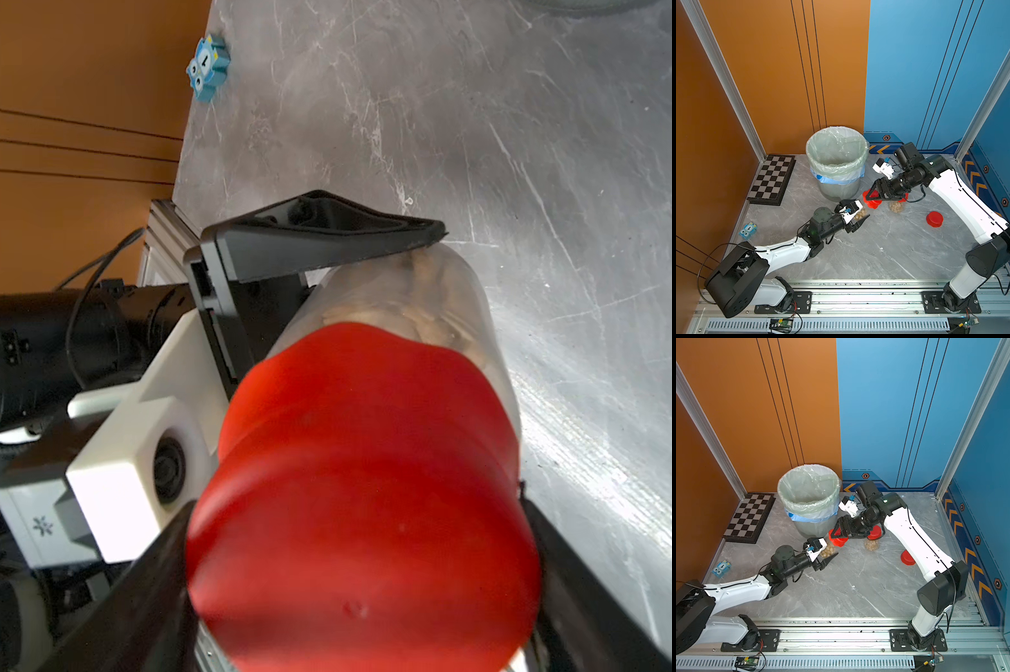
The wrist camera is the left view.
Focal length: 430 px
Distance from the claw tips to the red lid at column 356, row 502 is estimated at 32 millimetres.
